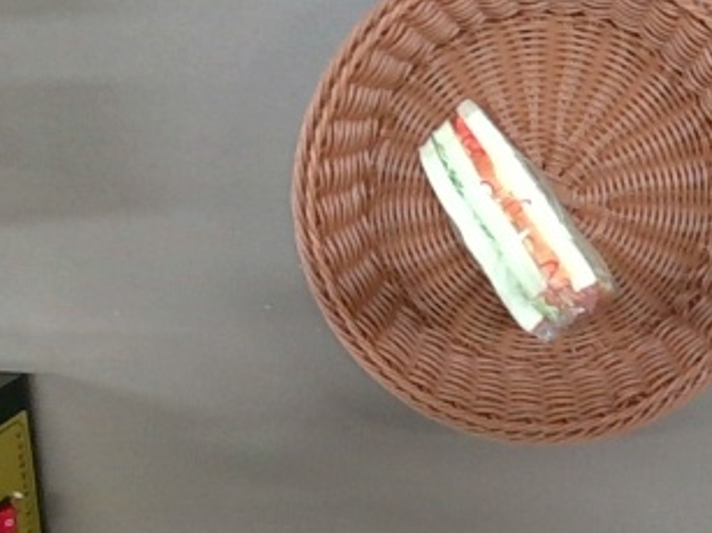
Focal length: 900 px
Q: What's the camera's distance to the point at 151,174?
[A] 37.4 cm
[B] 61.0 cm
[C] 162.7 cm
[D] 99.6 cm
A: [B] 61.0 cm
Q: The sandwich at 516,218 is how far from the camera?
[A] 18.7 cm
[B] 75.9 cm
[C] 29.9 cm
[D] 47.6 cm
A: [D] 47.6 cm
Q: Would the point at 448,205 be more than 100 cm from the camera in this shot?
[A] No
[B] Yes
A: [A] No
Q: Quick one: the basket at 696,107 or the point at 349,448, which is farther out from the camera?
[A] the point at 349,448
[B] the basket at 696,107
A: [A] the point at 349,448
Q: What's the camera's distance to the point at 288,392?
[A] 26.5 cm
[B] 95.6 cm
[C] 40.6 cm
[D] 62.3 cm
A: [D] 62.3 cm
